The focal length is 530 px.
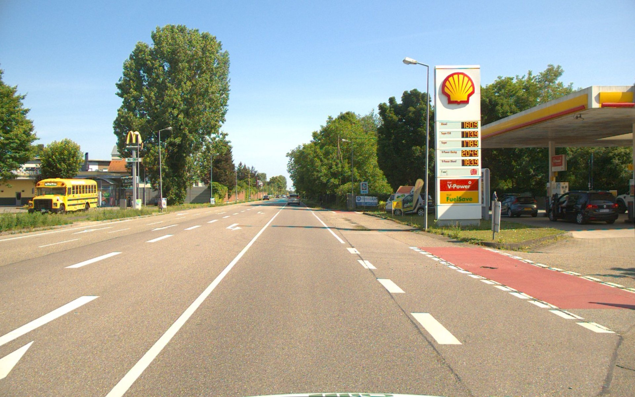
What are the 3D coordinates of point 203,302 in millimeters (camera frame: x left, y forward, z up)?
(1672, 7468, -1424)

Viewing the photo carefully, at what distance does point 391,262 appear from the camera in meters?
12.3

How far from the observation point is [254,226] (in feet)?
81.9

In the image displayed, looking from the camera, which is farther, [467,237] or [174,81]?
[174,81]

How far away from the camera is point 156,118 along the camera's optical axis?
262 ft

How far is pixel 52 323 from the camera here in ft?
20.3

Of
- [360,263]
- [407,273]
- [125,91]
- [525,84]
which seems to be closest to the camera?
[407,273]

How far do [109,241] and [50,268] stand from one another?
7.29 m

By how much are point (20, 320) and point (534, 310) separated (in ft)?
21.3

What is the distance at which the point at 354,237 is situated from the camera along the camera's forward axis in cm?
1937

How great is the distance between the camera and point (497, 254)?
569 inches

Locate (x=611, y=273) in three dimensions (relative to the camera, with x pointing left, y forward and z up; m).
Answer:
(-5.93, 10.97, -1.54)

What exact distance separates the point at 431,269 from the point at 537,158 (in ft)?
150

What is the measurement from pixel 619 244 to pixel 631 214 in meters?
11.0

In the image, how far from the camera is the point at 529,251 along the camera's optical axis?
610 inches

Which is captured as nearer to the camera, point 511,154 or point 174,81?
point 511,154

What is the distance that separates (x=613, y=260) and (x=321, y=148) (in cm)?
6618

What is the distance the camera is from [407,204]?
36.2m

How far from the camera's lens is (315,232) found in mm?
21431

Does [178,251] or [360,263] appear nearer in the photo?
[360,263]

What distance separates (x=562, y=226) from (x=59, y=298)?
900 inches

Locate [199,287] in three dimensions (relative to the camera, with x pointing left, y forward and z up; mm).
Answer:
(1988, 8652, -1426)

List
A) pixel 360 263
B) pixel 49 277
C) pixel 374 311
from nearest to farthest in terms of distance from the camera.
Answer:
pixel 374 311, pixel 49 277, pixel 360 263
